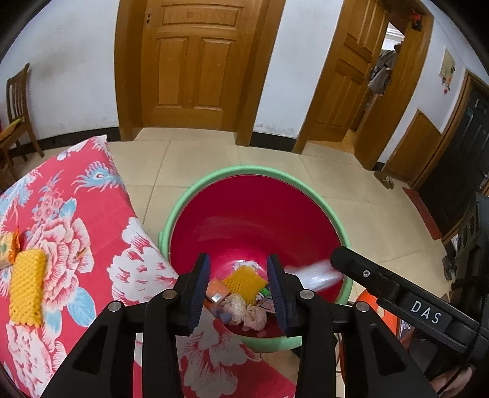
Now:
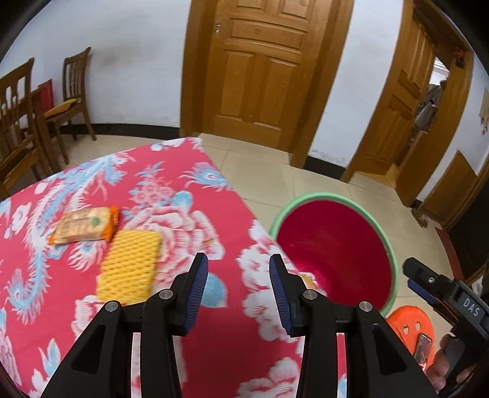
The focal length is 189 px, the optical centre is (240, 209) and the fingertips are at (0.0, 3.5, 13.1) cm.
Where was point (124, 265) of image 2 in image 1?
[19, 287]
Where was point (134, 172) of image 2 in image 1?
[39, 189]
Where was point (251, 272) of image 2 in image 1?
[120, 285]
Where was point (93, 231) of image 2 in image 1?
[3, 258]
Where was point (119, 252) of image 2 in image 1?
[16, 275]
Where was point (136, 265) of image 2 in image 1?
[26, 286]
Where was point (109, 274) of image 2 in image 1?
[14, 297]
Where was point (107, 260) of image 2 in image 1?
[11, 284]
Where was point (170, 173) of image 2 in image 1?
[65, 182]
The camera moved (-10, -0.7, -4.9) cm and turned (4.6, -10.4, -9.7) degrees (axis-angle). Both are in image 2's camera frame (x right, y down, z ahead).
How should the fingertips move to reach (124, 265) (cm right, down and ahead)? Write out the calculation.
Match in image 1: (19, 287)
Lens distortion: too large to triangulate
Depth ≈ 15.1 cm
Right of the camera ≈ -11.2 cm
Down from the camera ≈ 5.4 cm
From the fingertips = (right, down, depth) - fingertips = (-11.2, 5.4, 15.1) - (0.0, 3.5, 13.1) = (-11.2, 1.9, 2.0) cm
Between the fingers? no
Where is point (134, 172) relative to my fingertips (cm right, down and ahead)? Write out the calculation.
Match in image 1: (39, 189)
Lens distortion: too large to triangulate
Depth ≈ 26.9 cm
Right of the camera ≈ -17.1 cm
Down from the camera ≈ -6.0 cm
From the fingertips = (right, down, depth) - fingertips = (-17.1, -6.0, 26.9) - (0.0, 3.5, 13.1) = (-17.1, -9.5, 13.8) cm
Between the fingers? no
